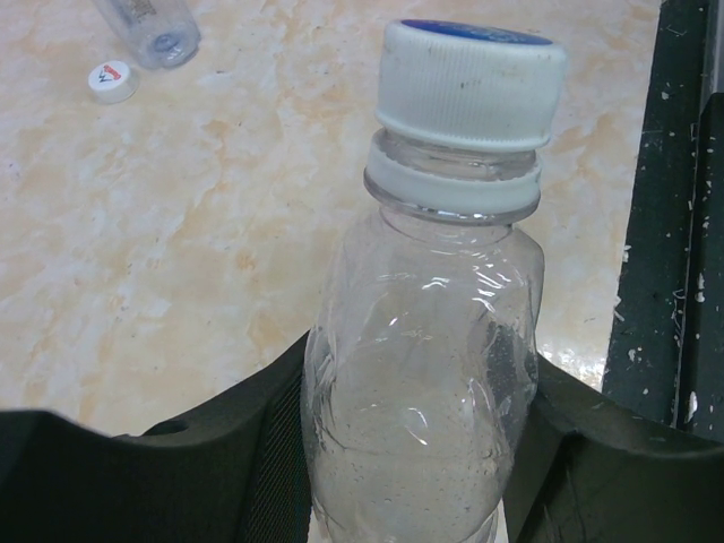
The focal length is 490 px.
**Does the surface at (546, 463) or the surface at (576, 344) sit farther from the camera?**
The surface at (576, 344)

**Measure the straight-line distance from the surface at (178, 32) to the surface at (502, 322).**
399 millimetres

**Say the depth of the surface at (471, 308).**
86 millimetres

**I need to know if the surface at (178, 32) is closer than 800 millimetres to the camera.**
Yes

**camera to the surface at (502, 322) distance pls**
88 millimetres

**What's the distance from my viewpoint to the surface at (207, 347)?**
276 millimetres

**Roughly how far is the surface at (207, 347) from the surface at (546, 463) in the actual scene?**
221 millimetres

